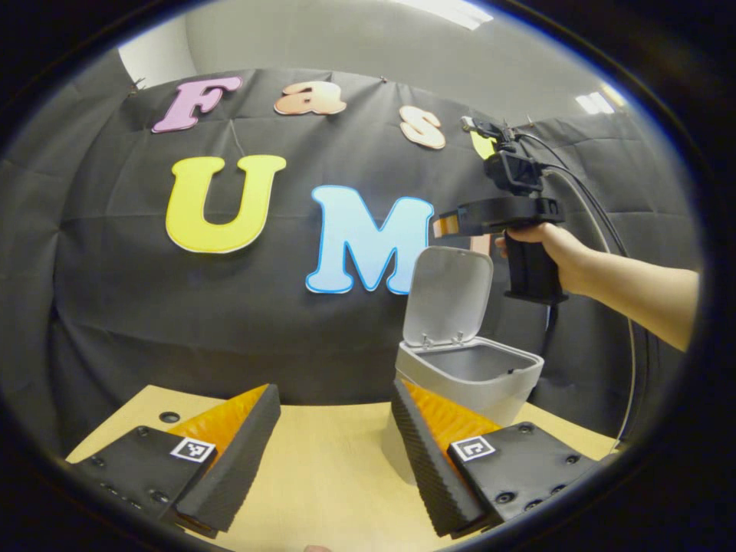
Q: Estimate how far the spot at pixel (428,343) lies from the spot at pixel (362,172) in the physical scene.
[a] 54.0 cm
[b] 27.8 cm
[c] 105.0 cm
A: a
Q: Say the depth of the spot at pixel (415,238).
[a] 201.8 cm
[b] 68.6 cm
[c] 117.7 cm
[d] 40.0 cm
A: b
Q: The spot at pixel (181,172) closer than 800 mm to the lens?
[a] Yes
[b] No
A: a
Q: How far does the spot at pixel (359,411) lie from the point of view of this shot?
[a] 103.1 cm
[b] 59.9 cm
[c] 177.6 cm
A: b
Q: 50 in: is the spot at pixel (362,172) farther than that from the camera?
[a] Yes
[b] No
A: b
